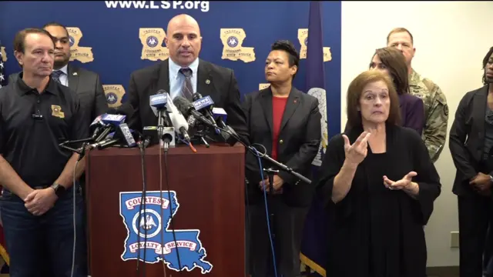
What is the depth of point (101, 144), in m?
1.547
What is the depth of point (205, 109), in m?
1.669
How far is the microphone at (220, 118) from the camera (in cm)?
169.0
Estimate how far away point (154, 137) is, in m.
1.628
